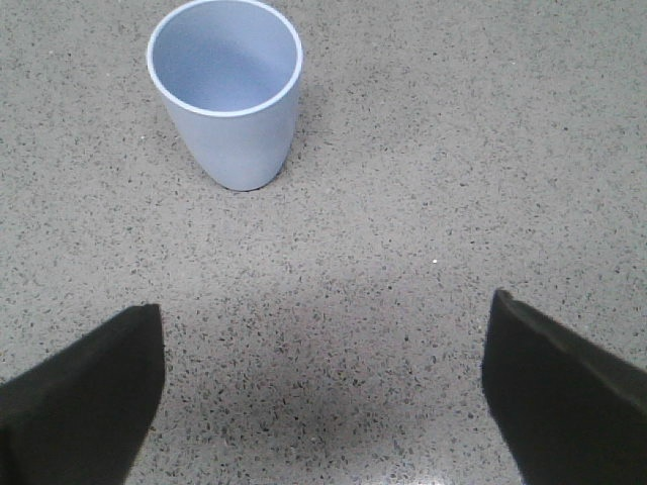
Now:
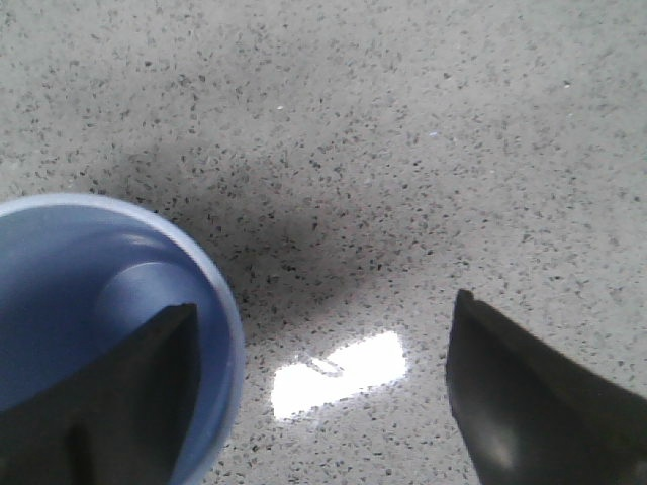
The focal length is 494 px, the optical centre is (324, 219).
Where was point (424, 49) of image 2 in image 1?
[419, 40]
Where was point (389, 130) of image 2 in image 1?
[396, 78]
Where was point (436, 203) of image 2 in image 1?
[424, 118]
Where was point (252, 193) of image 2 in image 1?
[308, 103]
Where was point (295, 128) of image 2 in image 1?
[338, 73]
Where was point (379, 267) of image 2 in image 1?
[385, 149]
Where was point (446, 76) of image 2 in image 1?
[433, 54]
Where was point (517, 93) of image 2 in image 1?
[479, 65]
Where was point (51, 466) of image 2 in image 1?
on the gripper
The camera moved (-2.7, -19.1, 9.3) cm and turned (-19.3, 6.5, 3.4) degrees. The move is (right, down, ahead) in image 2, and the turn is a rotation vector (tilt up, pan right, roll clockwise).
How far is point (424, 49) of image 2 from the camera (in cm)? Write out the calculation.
In image 1: (419, 40)
Lens distortion: small
Corrected for the turn = (419, 40) rotated by (19.3, -6.5, -3.4) degrees = (357, -184)
Parallax in y = -184 - 49 = -233 px
Pixels from centre = -184 - 219 = -403 px
Depth = (focal length · move down - pixels from centre · move ahead) / parallax = (494 · (-19.1) - (-403) · 9.3) / (-233) = (-9435.4 - (-3747.9)) / (-233) = -5687.5 / (-233) = 24.4 cm
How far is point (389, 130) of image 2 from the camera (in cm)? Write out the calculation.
In image 1: (396, 78)
Lens distortion: small
Corrected for the turn = (396, 78) rotated by (19.3, -6.5, -3.4) degrees = (331, -130)
Parallax in y = -130 - 130 = -260 px
Pixels from centre = -130 - 219 = -349 px
Depth = (focal length · move down - pixels from centre · move ahead) / parallax = (494 · (-19.1) - (-349) · 9.3) / (-260) = (-9435.4 - (-3245.7)) / (-260) = -6189.7 / (-260) = 23.8 cm
